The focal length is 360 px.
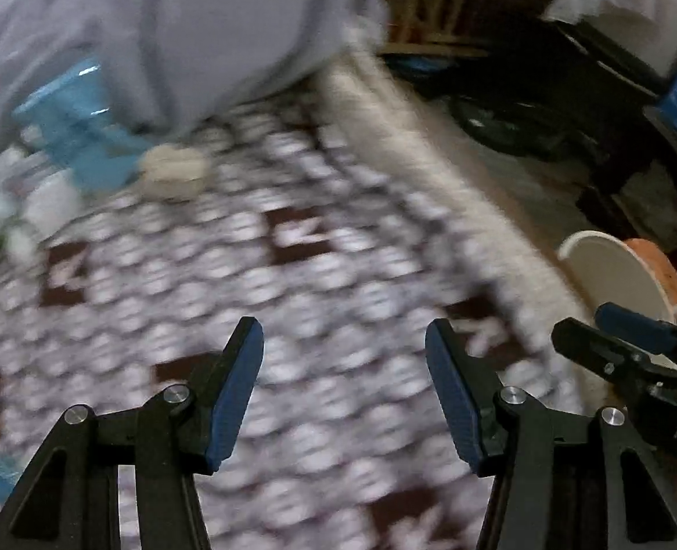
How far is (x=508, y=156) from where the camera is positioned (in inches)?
42.05

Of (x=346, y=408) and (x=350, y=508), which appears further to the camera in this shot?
(x=346, y=408)

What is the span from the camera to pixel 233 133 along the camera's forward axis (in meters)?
0.298

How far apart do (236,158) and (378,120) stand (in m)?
0.127

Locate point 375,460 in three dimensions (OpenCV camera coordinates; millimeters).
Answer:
(20, 105, 182)

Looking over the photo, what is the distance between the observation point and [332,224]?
27.4 cm

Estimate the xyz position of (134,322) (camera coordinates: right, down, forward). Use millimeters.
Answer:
(-140, 36, 217)

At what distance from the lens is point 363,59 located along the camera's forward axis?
286 mm

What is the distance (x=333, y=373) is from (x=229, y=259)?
0.355ft

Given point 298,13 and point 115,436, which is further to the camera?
point 298,13

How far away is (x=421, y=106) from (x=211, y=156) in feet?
0.768

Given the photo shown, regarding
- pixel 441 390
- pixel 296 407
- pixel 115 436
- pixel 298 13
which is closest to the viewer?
pixel 115 436

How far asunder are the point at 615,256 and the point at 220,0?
590 mm

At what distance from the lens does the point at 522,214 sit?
0.292m

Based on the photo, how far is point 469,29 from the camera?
0.932 m

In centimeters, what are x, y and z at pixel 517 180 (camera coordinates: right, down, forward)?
(57.0, -28.9, 100.7)

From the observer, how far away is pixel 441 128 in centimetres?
34.2

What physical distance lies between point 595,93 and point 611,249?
0.967m

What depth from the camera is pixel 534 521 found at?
0.146 ft

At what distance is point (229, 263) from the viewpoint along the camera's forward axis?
244 millimetres

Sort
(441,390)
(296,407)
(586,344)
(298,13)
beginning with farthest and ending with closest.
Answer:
1. (298,13)
2. (296,407)
3. (586,344)
4. (441,390)

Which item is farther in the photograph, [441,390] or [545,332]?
[545,332]

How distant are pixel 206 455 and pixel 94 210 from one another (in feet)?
0.919
